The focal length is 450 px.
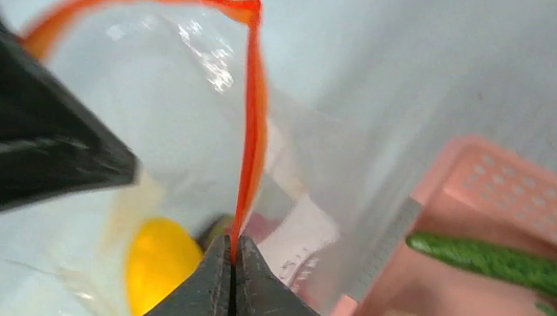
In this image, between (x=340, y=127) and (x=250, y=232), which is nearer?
(x=250, y=232)

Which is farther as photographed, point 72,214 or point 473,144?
point 72,214

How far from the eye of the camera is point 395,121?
17.01 inches

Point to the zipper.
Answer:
(252,119)

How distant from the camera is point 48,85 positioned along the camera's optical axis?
0.152m

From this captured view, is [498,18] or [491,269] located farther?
[498,18]

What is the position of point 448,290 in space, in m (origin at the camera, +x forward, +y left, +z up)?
(0.365, -0.135, -0.106)

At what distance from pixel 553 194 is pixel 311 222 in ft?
0.581

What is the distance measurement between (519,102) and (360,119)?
0.142 metres

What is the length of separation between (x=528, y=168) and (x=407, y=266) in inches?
4.58

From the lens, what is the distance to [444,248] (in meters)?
0.352

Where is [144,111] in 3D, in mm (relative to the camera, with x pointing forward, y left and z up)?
(456, 138, 47)

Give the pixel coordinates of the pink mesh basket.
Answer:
(542, 197)

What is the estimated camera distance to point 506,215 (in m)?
0.359

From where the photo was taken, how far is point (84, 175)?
0.565ft

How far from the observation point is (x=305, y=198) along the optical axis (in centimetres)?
40.6

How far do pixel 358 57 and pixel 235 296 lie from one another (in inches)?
15.77

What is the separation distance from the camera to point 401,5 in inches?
19.12

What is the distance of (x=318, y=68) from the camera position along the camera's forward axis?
0.461 meters

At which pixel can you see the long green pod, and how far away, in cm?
[542, 271], 33.9 cm

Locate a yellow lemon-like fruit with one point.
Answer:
(159, 260)
